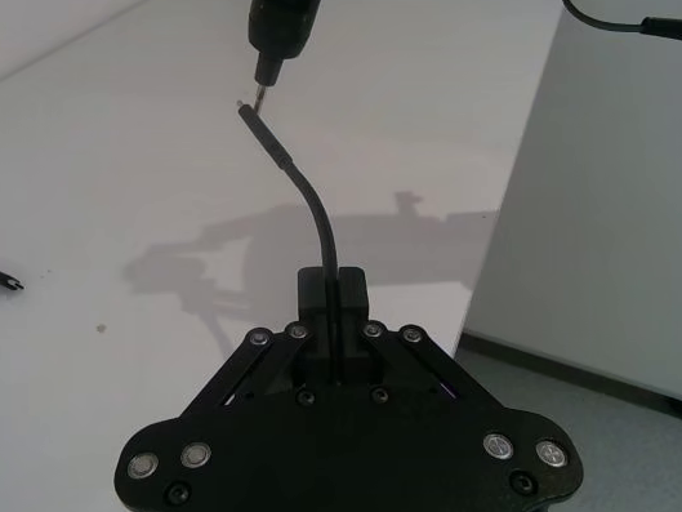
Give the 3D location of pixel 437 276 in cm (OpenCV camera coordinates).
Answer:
(5.1, 1.1, 27.2)

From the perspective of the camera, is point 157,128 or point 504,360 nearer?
point 157,128

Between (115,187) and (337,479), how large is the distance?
1.048ft

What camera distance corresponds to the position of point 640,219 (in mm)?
682

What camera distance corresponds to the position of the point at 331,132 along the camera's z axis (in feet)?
1.25

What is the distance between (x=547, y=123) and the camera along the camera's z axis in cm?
65.5

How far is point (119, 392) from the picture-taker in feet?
0.78

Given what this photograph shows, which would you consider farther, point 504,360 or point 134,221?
point 504,360

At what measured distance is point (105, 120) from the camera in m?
0.43

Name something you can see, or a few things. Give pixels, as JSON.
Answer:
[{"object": "cord", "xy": [310, 197]}]

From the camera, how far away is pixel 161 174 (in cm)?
36.4

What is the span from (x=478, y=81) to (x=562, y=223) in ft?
1.28

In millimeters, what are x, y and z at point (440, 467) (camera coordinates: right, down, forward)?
(19, 41, 99)

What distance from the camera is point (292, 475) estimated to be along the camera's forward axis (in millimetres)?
97

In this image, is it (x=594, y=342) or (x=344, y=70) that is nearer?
(x=344, y=70)

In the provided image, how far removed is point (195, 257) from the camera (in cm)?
29.9

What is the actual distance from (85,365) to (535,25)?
18.68 inches

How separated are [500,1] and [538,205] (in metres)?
0.30
